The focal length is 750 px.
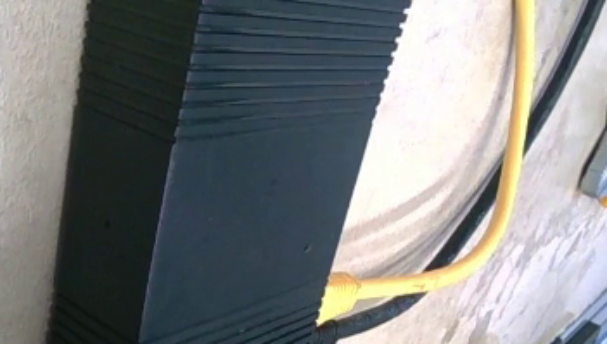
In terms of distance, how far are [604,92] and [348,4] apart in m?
0.306

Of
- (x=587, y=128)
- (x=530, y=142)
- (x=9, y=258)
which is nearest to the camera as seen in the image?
(x=9, y=258)

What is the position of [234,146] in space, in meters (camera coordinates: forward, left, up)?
(0.137, 0.013, 0.005)

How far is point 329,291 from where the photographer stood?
8.46 inches

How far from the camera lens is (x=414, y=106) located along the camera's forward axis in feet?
0.819

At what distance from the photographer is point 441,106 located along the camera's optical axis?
26.7 cm

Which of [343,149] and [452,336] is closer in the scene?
[343,149]

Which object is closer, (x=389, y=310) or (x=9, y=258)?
(x=9, y=258)

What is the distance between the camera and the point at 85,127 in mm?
133

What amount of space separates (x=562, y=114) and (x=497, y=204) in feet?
0.287

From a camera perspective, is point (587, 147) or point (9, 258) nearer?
point (9, 258)

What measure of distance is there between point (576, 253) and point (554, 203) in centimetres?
11.4

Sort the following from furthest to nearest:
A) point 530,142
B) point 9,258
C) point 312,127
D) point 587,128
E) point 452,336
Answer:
point 587,128, point 452,336, point 530,142, point 312,127, point 9,258

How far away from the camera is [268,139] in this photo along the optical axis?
144mm

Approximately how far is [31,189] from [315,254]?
0.069m

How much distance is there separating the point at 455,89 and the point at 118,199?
165 millimetres

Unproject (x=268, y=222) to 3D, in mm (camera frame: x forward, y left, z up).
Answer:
(154, 8, -10)

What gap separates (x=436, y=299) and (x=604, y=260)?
0.317 m

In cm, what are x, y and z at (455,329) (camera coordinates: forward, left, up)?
(37.7, -7.3, -7.8)

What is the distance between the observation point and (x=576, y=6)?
0.337 metres

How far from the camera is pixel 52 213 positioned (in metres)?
0.138

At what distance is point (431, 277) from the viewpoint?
0.274m

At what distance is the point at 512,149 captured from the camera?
0.305 meters
